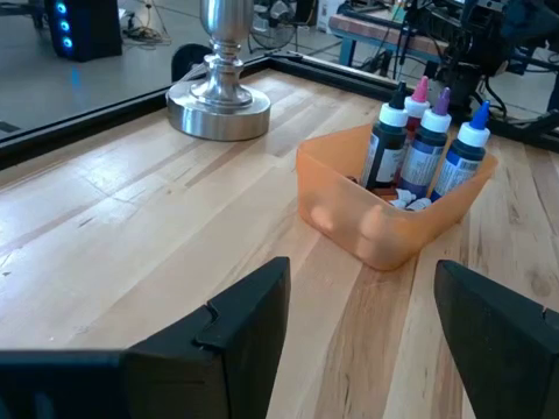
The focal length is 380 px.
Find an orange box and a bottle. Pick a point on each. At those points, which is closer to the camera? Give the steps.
Orange box: at (383, 233), depth: about 30.3 cm
Bottle: at (466, 153), depth: about 37.1 cm
Comparison: 30.3 < 37.1
Answer: orange box
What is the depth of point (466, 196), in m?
0.39
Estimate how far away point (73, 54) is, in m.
3.01
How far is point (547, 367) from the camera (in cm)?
6.1
